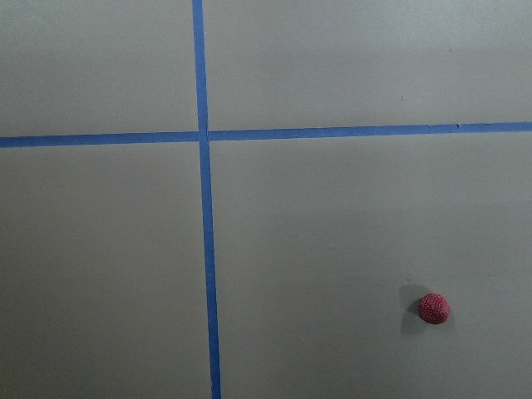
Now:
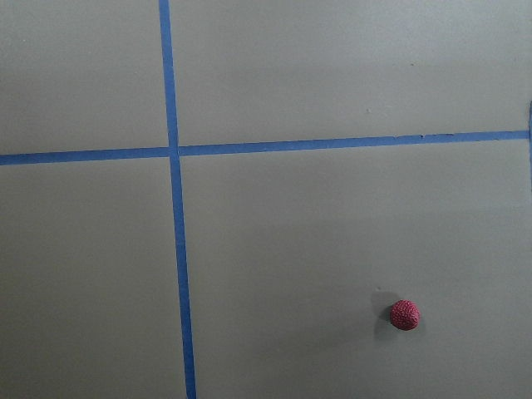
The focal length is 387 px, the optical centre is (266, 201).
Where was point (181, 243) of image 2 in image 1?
[209, 229]
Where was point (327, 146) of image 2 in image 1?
[359, 134]
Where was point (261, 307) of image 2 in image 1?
[287, 295]
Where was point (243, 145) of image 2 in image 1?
[273, 130]
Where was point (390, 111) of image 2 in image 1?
[425, 99]
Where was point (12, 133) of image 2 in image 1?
[43, 114]
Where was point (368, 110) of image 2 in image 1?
[403, 97]
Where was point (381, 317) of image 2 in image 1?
[409, 310]
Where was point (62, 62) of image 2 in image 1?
[94, 44]
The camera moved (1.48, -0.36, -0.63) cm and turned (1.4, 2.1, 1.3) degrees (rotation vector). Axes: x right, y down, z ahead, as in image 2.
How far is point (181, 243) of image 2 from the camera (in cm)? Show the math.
Same point in image 1: (209, 229)
Lens distortion: small
Corrected for the turn = (209, 229) rotated by (-1.4, -2.1, -1.3) degrees = (195, 240)
Shift in x = 195 - 181 = 14 px
Pixels from centre = 195 - 266 = -71 px
Depth = (focal length · move right - pixels from centre · move ahead) / shift = (387 · 1.48 - (-71) · (-0.63)) / 14 = (572.76 - 44.73) / 14 = 528.03 / 14 = 37.7 cm
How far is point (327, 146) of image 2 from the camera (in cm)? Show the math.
Same point in image 1: (359, 134)
Lens distortion: small
Corrected for the turn = (359, 134) rotated by (-1.4, -2.1, -1.3) degrees = (342, 142)
Shift in x = 342 - 327 = 15 px
Pixels from centre = 342 - 266 = 76 px
Depth = (focal length · move right - pixels from centre · move ahead) / shift = (387 · 1.48 - 76 · (-0.63)) / 15 = (572.76 - (-47.88)) / 15 = 620.64 / 15 = 41.4 cm
